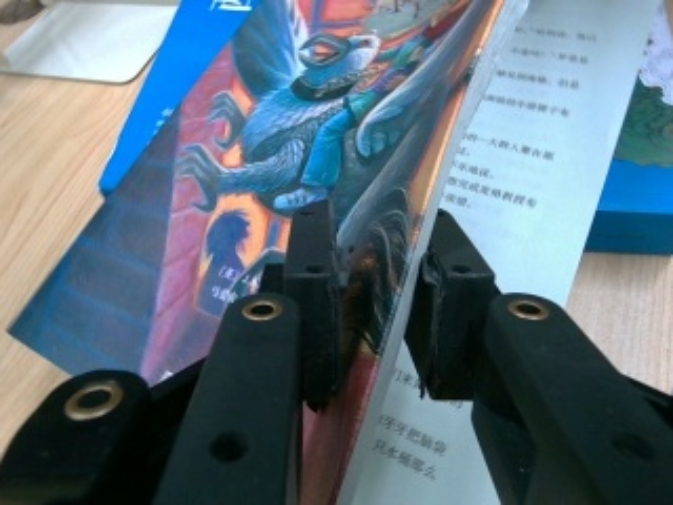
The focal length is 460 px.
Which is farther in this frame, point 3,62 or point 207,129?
point 3,62

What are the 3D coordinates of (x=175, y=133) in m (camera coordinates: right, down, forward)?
(-0.063, -0.047, 0.179)

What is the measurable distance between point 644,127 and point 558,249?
0.07 meters

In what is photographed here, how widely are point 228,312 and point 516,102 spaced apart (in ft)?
0.48

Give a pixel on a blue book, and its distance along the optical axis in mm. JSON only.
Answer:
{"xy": [659, 198], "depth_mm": 155}

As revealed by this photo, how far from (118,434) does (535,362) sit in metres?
0.05

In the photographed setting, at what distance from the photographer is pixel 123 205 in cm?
16.7

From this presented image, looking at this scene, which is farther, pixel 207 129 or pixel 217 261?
pixel 207 129

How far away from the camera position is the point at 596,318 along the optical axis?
0.547 ft

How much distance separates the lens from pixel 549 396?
5.6 centimetres

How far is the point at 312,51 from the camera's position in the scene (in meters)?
0.18

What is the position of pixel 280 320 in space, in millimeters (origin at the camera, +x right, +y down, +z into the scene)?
(-9, 11, 73)

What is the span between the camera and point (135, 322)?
0.459 feet

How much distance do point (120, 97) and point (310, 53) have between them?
168 millimetres

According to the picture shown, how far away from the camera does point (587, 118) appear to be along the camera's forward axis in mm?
162

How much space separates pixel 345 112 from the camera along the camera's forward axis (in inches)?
6.10

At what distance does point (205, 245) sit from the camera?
0.475 feet
